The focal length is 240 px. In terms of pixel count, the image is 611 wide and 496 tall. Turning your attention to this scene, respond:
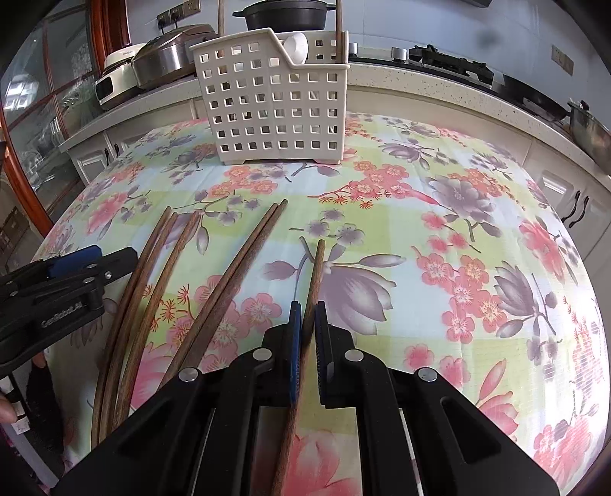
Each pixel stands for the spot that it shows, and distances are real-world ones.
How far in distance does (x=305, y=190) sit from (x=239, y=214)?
6.2cm

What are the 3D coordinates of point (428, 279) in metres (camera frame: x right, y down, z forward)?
(0.081, 0.019, 0.143)

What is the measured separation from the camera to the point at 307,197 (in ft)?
0.662

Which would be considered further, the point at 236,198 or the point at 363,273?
the point at 236,198

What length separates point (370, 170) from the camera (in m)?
0.230

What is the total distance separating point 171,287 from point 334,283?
0.373 feet

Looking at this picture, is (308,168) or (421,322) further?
(308,168)

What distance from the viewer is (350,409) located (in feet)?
0.318

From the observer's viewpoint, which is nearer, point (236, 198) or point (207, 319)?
point (207, 319)

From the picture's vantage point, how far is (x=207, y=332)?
12.5 cm

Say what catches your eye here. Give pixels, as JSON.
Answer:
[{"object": "red-framed glass door", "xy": [50, 114]}]

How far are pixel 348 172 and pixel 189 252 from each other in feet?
0.547

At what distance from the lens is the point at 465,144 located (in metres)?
0.295

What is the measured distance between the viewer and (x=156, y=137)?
0.386 m

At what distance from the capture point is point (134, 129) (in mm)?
446

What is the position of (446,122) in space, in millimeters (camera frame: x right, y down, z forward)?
(253, -234, 324)

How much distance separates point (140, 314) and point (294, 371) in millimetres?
128

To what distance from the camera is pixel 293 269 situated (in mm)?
153
